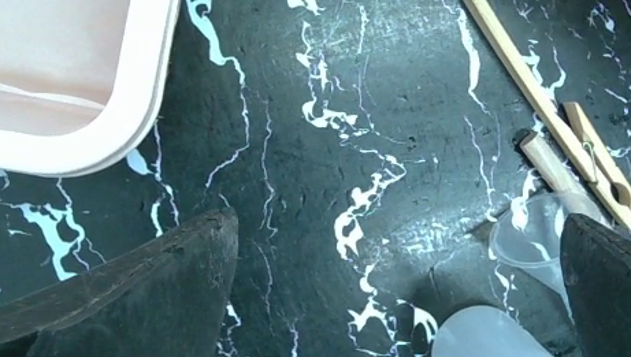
### Report the depth value at the wooden clamps at pixel (568, 138).
33.7 cm.

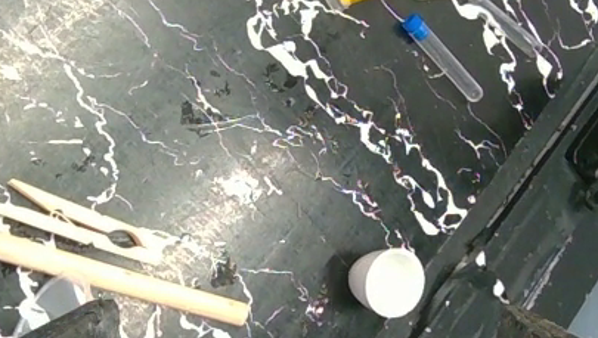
### Report the depth value at the point at (576, 40).
55.7 cm.

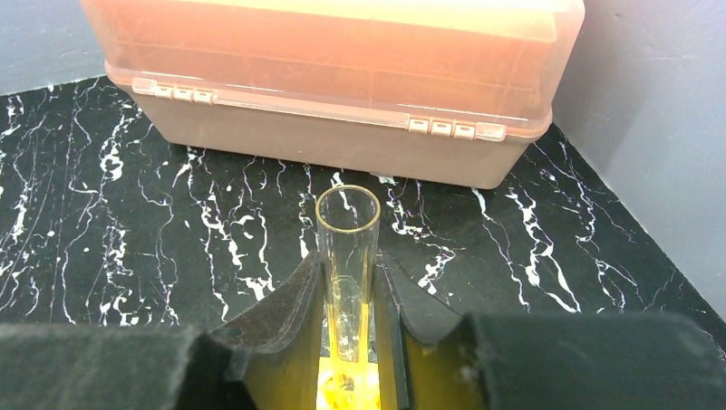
### Report the depth value at the point at (445, 245).
40.5 cm.

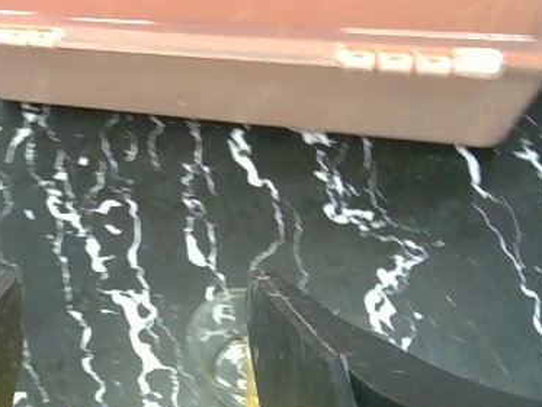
### Report the depth value at the point at (188, 252).
44.0 cm.

